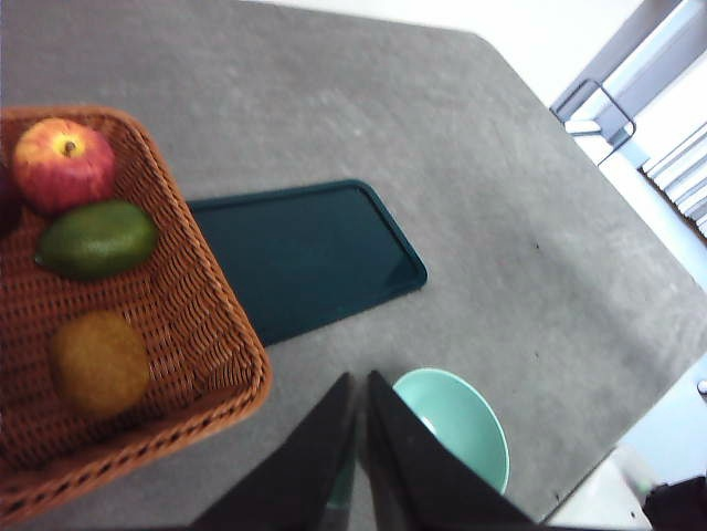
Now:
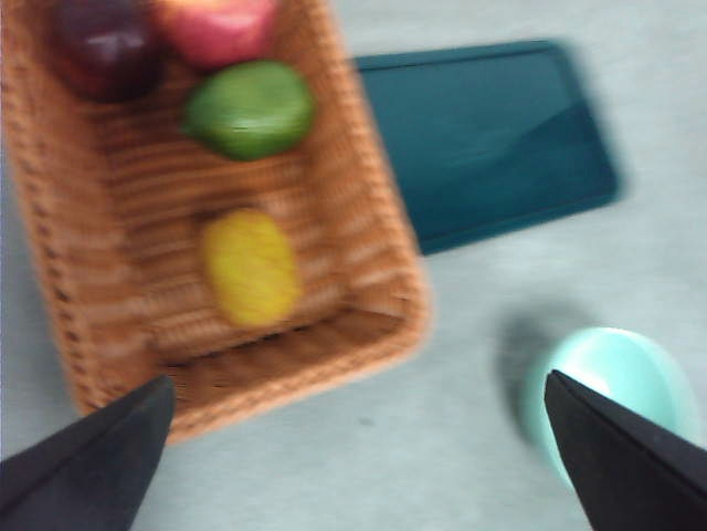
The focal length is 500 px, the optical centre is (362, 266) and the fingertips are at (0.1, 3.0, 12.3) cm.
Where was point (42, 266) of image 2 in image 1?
out of view
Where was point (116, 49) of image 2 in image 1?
out of view
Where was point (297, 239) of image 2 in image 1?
[149, 342]
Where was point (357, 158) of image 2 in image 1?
[197, 265]
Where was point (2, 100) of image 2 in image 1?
out of view
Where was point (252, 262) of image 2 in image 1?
[103, 349]
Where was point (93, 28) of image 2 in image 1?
out of view
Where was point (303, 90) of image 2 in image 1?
[147, 218]
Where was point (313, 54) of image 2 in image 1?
[156, 192]
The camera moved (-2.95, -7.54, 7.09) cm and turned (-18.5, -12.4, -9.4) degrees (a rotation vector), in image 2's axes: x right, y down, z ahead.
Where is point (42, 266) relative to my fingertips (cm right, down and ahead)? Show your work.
Match in image 1: out of view, so can't triangulate
Depth by eye ≈ 24.8 cm
Right of the camera ≈ -15.7 cm
Down from the camera ≈ 0.0 cm
Offset = (right, down, depth) − fingertips = (-15.7, 0.0, 24.8) − (0.1, 3.0, 12.3) = (-15.8, -3.0, 12.5) cm
Is that point where the fingertips would close? no
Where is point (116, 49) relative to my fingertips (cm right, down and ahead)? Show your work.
Match in image 1: out of view, so can't triangulate
Depth by eye ≈ 27.9 cm
Right of the camera ≈ -13.6 cm
Down from the camera ≈ -12.0 cm
Offset = (right, down, depth) − fingertips = (-13.6, -12.0, 27.9) − (0.1, 3.0, 12.3) = (-13.7, -15.0, 15.6) cm
Is that point where the fingertips would close? no
